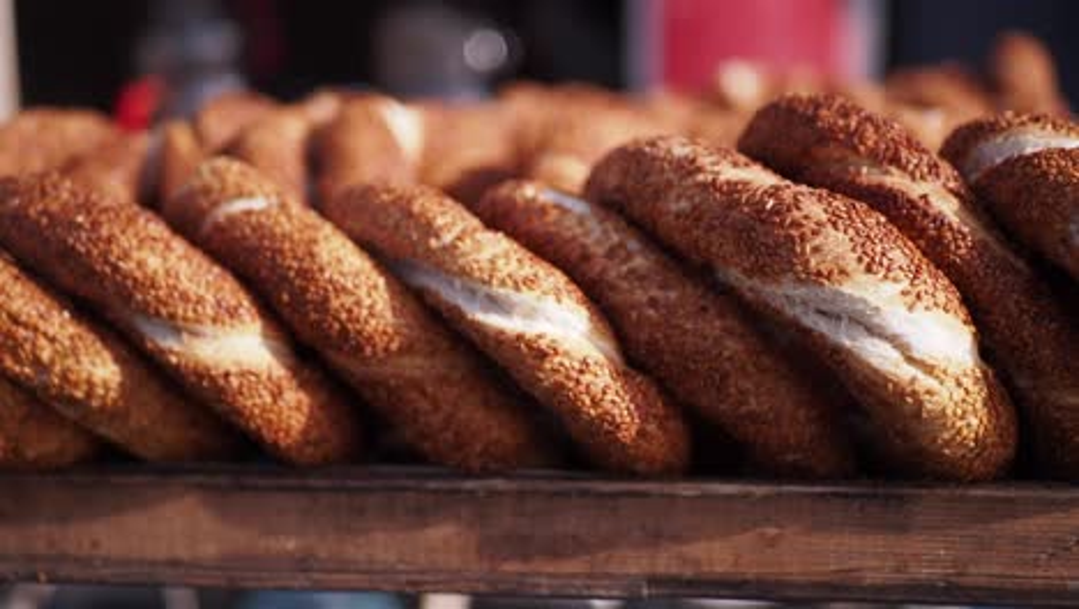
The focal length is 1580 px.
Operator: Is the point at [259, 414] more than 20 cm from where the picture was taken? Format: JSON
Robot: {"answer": true}
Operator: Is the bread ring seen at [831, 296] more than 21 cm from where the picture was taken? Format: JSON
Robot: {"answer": true}
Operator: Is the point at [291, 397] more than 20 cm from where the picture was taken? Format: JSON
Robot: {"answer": true}
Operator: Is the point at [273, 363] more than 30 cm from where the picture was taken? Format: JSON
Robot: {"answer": true}
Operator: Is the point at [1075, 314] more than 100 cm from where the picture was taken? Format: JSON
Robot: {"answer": false}
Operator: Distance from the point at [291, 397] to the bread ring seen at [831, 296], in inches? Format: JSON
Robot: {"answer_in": 6.2}
